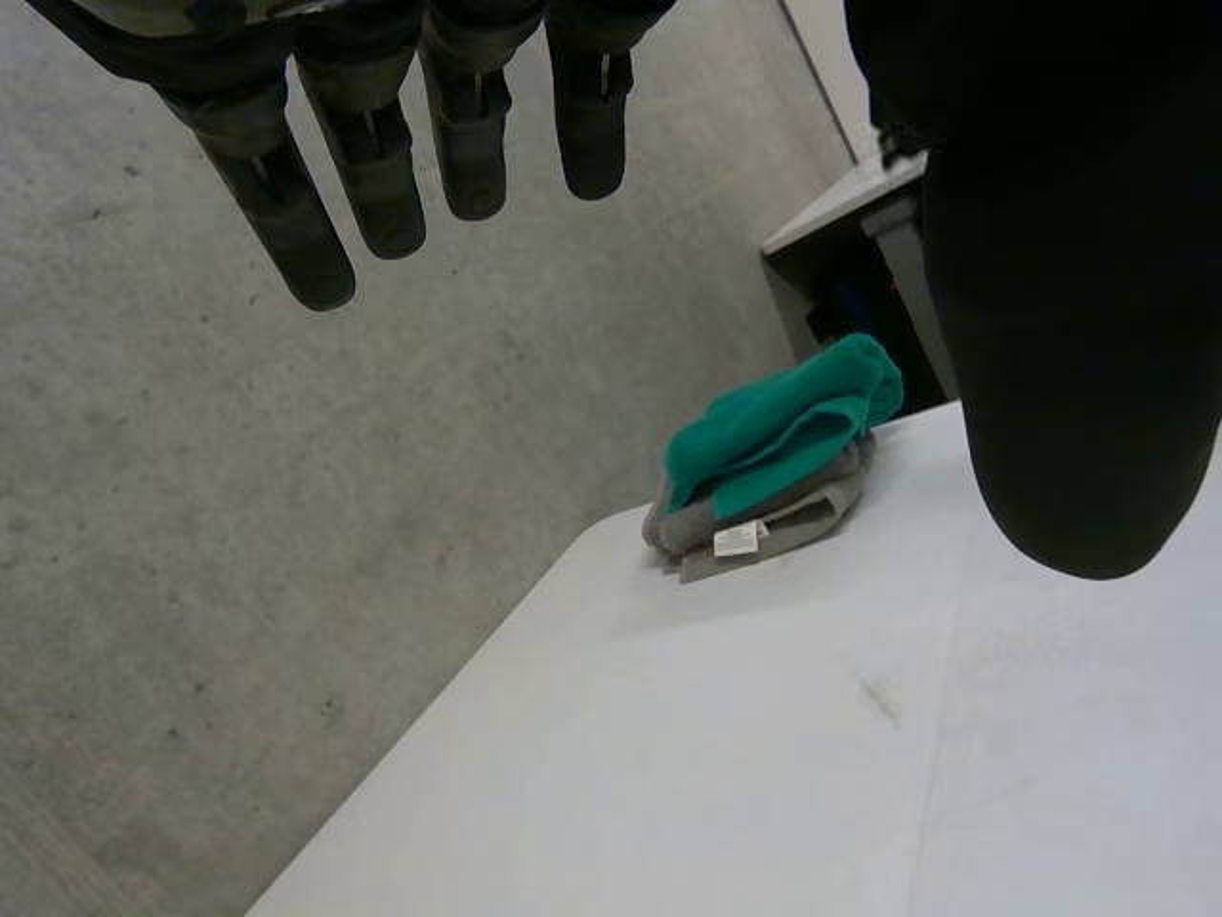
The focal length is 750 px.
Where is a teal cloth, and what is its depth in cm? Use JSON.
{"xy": [778, 428], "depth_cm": 64.0}
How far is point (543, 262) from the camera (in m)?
1.136
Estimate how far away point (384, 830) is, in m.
0.601
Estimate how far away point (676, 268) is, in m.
1.439
